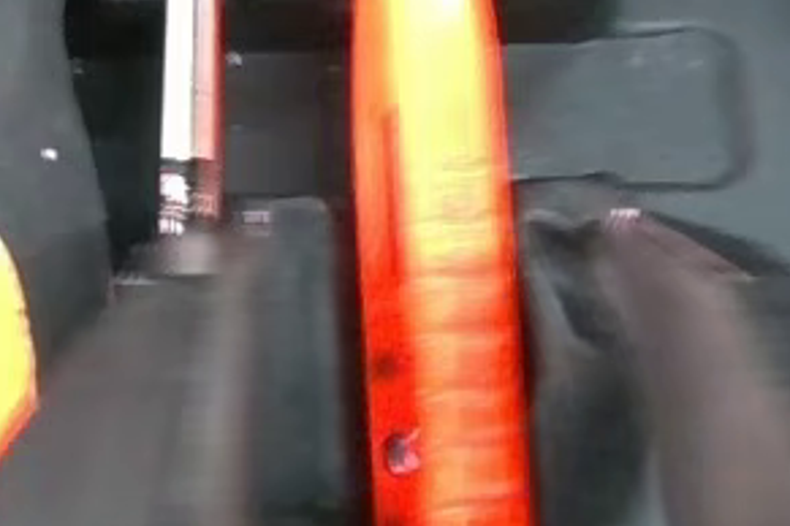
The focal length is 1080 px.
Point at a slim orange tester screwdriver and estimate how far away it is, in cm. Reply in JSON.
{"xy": [422, 220], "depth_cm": 9.8}
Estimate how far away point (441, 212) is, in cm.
9.8
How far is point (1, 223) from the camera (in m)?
0.095
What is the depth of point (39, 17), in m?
0.103
